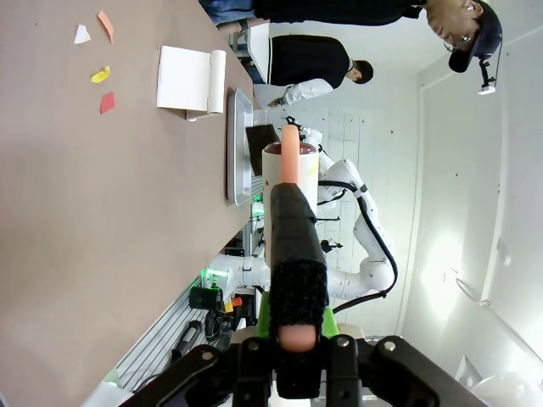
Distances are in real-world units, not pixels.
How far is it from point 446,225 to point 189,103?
3.228 meters

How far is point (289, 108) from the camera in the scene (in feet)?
13.398

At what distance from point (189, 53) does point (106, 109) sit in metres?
0.203

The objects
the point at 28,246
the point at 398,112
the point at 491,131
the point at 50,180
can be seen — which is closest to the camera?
the point at 28,246

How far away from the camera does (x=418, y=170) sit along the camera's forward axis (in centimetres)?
388.3

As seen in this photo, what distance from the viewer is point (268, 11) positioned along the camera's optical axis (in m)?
0.733

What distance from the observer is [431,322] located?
3024 mm

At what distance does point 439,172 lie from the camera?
3.232 metres

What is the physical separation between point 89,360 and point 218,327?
1.027m

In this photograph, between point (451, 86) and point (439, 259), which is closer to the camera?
point (451, 86)

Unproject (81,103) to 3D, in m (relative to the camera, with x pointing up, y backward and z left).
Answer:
(0.108, -0.263, 0.196)

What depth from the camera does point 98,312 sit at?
30.4 cm

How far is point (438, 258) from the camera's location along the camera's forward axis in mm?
3115

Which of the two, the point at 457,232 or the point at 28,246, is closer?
the point at 28,246

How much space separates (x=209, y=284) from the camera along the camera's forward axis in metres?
1.112

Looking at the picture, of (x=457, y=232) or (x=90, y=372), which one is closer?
(x=90, y=372)

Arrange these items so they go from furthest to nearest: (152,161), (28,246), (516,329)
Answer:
(516,329)
(152,161)
(28,246)

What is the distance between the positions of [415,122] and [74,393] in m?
4.434

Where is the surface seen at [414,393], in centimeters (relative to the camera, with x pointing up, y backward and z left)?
(-6.3, -8.4, -4.9)

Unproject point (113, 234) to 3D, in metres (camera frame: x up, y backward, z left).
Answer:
(-0.032, -0.343, 0.194)

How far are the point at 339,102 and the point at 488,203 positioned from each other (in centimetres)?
248.5

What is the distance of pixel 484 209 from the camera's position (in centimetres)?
217.8

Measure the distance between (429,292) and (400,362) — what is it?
3.742m
